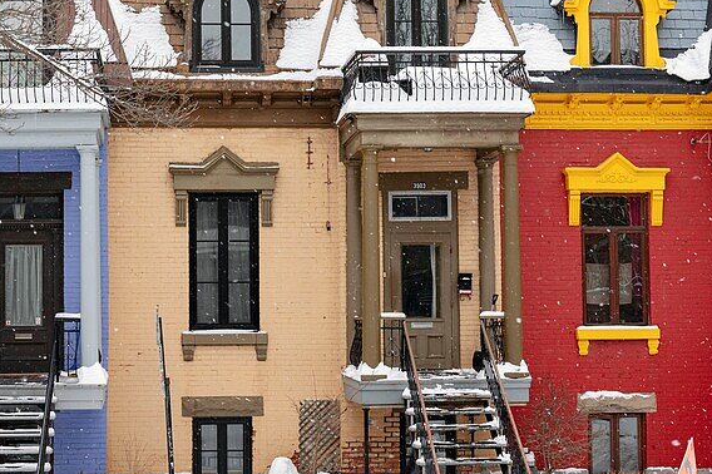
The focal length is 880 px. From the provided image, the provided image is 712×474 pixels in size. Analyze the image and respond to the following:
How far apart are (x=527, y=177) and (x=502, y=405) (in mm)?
4259

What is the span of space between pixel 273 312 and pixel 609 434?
6.03 m

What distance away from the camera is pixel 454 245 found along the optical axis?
15203 mm

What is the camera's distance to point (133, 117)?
549 inches

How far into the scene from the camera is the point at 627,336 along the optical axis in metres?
15.4

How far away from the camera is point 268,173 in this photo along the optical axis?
14.5m

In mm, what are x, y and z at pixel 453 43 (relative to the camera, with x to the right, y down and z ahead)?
(1529, -3145, 15089)

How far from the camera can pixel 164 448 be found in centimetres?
1363

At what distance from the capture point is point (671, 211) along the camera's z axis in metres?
15.9

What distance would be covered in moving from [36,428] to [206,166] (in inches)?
195

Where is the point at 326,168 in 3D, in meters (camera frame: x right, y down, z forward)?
(-0.51, -1.12, 14.78)

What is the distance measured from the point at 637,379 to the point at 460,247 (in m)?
3.66

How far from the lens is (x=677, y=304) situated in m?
15.8

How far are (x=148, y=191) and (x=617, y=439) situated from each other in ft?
29.0

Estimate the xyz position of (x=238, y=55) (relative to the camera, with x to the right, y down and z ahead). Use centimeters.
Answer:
(-196, -300, 1474)

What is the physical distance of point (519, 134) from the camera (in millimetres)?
14398

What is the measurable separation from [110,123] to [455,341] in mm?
6709

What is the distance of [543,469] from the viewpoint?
14.5 metres
